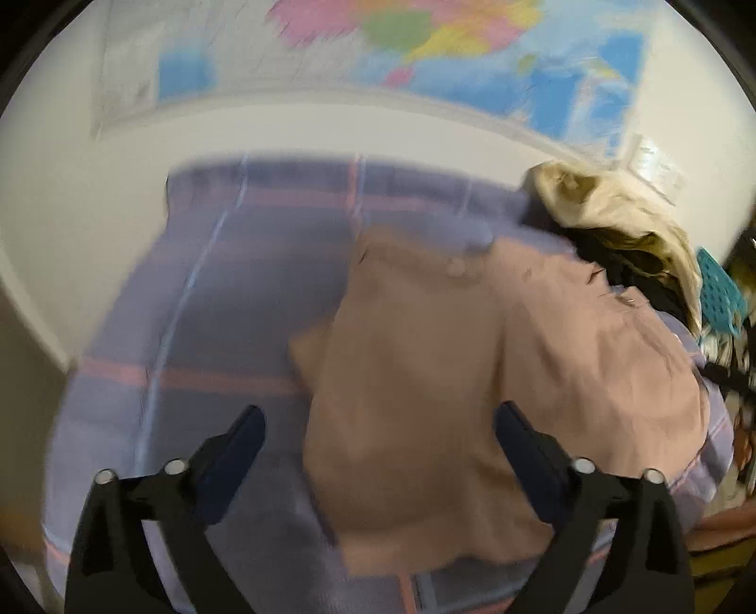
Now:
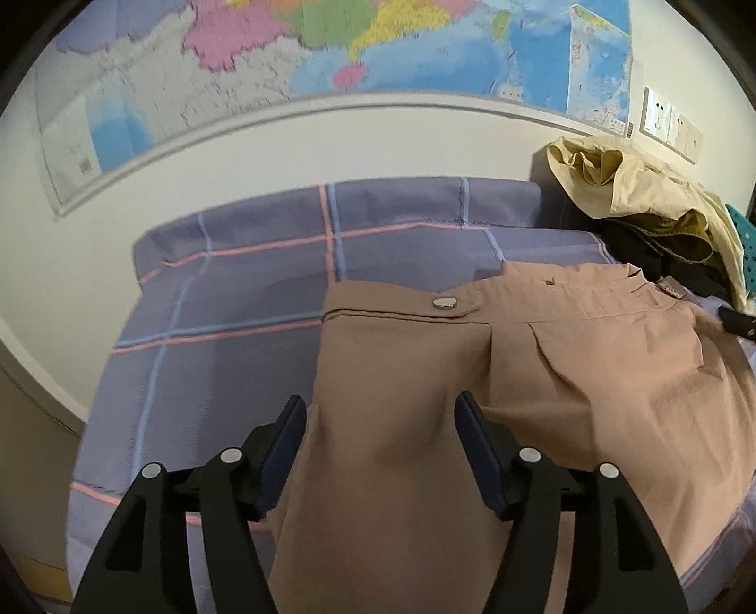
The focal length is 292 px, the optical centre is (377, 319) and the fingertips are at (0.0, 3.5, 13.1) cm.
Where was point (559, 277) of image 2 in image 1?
[537, 260]
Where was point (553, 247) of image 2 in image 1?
[533, 241]
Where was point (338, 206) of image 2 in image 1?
[366, 175]
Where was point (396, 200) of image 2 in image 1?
[412, 183]
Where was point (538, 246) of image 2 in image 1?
[521, 237]
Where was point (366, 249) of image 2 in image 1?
[384, 214]
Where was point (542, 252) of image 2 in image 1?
[524, 242]
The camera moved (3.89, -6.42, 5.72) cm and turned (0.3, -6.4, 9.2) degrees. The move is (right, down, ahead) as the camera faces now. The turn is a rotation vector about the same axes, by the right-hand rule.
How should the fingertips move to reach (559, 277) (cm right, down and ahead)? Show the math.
In image 1: (537, 260)
Lens distortion: too large to triangulate
Estimated depth ≈ 19.6 cm
Right of the camera ≈ 14.4 cm
Down from the camera ≈ -3.3 cm
From the fingertips = (right, down, depth) − fingertips = (14.4, -3.3, 19.6) − (0.0, 3.5, 13.1) = (14.4, -6.8, 6.5) cm
Is that point where the fingertips would close? no
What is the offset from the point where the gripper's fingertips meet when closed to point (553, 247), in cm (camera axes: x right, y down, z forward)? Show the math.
In image 1: (533, 241)
Lens distortion: too large to triangulate
Estimated depth ≈ 27.2 cm
Right of the camera ≈ 19.5 cm
Down from the camera ≈ -7.9 cm
From the fingertips = (right, down, depth) − fingertips = (19.5, -7.9, 27.2) − (0.0, 3.5, 13.1) = (19.5, -11.4, 14.1) cm
Is that point where the fingertips would close? no
